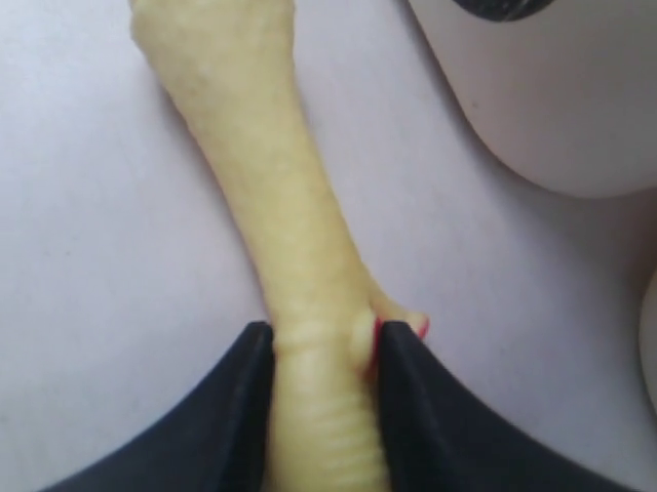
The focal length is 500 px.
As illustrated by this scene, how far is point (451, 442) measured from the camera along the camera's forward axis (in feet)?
0.226

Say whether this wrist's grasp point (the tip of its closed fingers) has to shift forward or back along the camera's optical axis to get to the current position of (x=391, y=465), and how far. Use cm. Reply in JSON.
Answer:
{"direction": "back", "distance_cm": 2.1}

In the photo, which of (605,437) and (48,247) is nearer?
(48,247)

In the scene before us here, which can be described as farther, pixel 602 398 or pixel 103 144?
pixel 602 398

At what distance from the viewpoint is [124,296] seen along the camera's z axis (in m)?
0.119

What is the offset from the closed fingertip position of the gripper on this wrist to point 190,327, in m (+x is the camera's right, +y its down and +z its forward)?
(-0.032, -0.007, 0.002)

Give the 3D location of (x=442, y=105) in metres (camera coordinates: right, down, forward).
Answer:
(0.037, -0.038, 0.161)

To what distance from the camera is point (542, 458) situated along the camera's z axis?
0.212ft

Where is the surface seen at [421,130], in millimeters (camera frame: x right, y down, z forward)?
(29, -29, 156)

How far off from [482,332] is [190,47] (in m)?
0.108

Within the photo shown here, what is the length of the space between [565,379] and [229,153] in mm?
117

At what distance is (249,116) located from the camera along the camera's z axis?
4.17 inches

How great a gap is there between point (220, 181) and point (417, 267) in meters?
0.062

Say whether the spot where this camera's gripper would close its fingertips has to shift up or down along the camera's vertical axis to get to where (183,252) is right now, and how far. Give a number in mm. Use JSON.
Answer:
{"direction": "up", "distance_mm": 25}

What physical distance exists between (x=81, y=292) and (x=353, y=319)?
63mm

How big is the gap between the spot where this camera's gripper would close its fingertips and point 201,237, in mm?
43

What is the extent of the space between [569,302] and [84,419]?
137mm

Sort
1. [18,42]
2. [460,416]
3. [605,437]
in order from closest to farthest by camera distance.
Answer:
[460,416] < [18,42] < [605,437]

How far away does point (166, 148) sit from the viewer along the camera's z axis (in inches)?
5.12

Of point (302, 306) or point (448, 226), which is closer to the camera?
point (302, 306)

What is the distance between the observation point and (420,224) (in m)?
0.148

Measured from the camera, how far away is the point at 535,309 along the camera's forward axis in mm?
153

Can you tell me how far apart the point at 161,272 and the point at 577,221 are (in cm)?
12.9

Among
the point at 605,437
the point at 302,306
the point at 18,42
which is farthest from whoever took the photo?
the point at 605,437

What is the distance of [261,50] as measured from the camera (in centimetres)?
10.7

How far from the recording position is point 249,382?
0.291ft

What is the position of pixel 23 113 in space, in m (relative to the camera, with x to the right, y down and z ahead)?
(-0.072, -0.027, 0.121)
